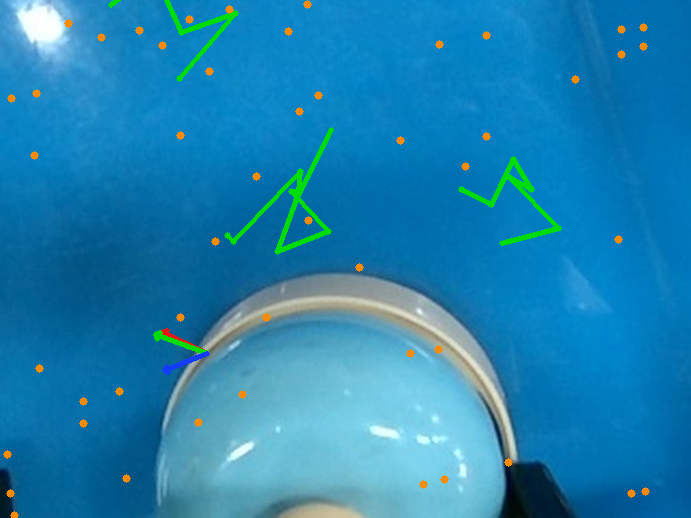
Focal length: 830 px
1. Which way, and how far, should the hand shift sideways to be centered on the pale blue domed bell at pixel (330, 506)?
Right by 0.013 m.
